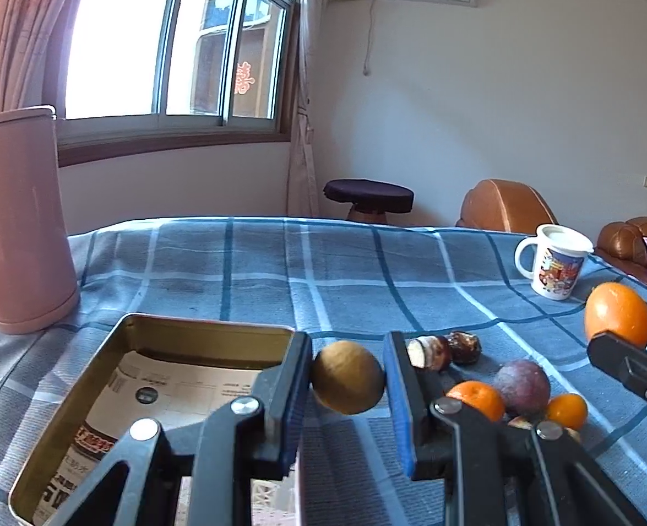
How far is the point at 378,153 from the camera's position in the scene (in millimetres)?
2482

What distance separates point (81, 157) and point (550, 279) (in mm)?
1331

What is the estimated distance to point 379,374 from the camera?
0.353 feet

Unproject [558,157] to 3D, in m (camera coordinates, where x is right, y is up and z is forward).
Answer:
(1.761, 0.795, 2.002)

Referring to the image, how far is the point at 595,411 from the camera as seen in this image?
20.9 cm

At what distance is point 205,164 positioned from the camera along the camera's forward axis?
1582 millimetres

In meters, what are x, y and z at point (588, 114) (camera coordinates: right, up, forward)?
(2.003, 1.138, 1.787)

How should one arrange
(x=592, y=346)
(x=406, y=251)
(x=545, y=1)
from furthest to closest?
(x=545, y=1) → (x=406, y=251) → (x=592, y=346)

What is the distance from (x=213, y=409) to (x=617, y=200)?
9.868 ft

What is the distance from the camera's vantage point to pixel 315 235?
0.462 m

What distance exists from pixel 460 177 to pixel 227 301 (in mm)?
2368

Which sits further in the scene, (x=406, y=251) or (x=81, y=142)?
(x=81, y=142)

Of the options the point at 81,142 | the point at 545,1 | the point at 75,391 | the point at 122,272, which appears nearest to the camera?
the point at 75,391

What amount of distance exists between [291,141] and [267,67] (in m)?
0.591

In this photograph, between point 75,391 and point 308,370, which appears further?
point 75,391

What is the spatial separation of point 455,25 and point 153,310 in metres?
2.702

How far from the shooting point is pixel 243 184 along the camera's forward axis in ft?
6.411

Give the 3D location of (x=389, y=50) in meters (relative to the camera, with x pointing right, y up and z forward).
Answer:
(0.478, 1.624, 2.175)

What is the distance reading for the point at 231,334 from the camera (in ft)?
0.843

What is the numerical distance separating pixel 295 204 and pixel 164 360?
2325mm

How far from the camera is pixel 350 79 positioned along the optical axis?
2.348 metres

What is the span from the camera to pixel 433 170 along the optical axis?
7.826 feet

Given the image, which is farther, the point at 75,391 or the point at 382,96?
the point at 382,96
